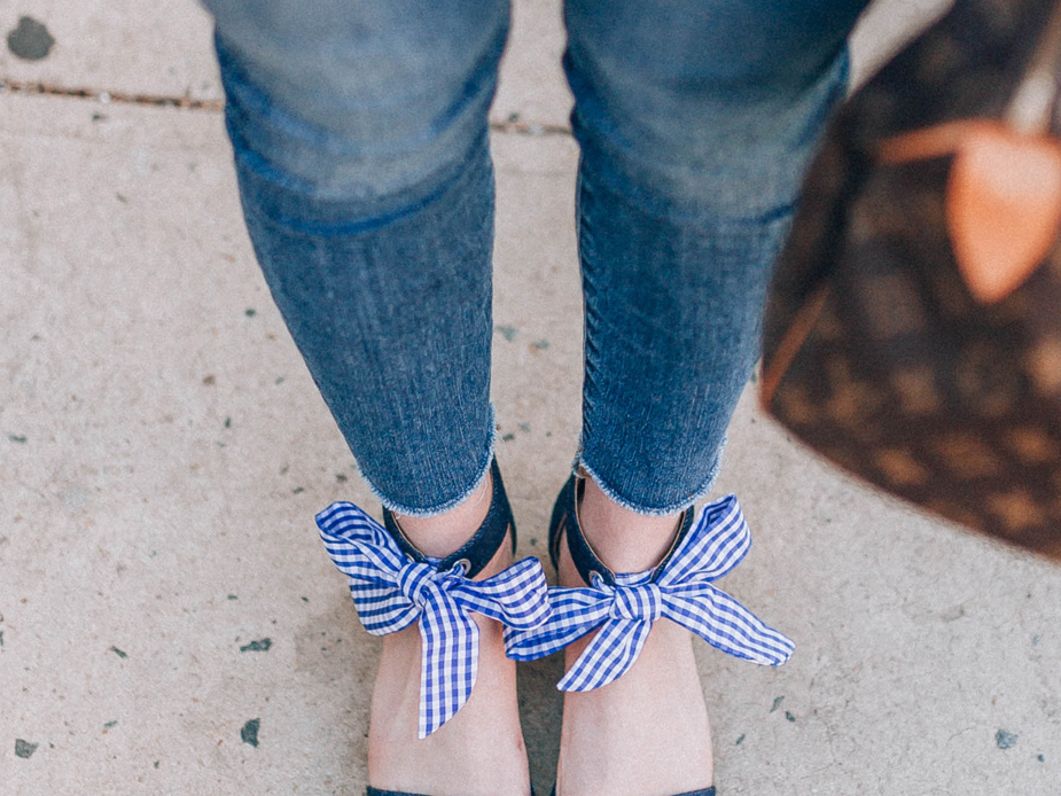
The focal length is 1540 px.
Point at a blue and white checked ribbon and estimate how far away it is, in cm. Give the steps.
Pixel: (654, 602)
Edges: (508, 655), (750, 545)
Size in the image = √((750 - 508)² + (655 - 545)²) = 266 px
Physical size ≈ 13.5 cm
Distance = focal length × physical size / size in the image = 1540 × 13.5 / 266 = 78.2 cm
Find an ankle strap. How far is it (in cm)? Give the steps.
Pixel: (580, 544)
Edges: (551, 525), (679, 546)
Size in the image = √((679 - 551)² + (546 - 525)²) = 130 px
Physical size ≈ 6.7 cm
Distance = focal length × physical size / size in the image = 1540 × 6.7 / 130 = 79.4 cm
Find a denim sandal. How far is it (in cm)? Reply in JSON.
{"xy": [607, 662], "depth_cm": 77.3}
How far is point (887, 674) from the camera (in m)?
0.847
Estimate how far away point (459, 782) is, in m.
0.781
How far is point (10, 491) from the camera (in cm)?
87.5
